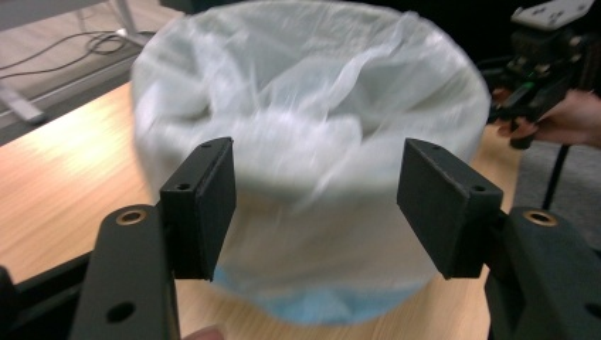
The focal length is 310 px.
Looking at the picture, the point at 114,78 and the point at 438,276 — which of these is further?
the point at 114,78

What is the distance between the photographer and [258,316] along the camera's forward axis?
0.910ft

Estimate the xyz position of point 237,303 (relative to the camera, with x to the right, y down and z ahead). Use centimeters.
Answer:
(-5.8, 12.4, 28.4)

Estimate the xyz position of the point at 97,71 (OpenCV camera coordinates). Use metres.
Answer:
(-1.099, -0.533, 1.649)

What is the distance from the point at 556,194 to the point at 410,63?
1418 millimetres

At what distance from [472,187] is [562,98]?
1.145 ft

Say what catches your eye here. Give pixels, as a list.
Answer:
- bag (312,142)

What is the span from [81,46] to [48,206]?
195.1 centimetres

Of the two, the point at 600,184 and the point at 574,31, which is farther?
the point at 600,184

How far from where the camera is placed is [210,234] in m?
0.083

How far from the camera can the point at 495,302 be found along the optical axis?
0.071 metres

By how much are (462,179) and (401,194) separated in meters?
0.032

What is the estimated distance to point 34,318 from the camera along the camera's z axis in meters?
0.060

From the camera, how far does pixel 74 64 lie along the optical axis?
1677 millimetres

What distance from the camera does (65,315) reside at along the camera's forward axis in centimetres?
6.4

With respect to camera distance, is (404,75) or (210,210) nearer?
(210,210)

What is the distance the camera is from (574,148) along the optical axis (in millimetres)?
1414

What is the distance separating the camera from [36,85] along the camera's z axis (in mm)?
1526
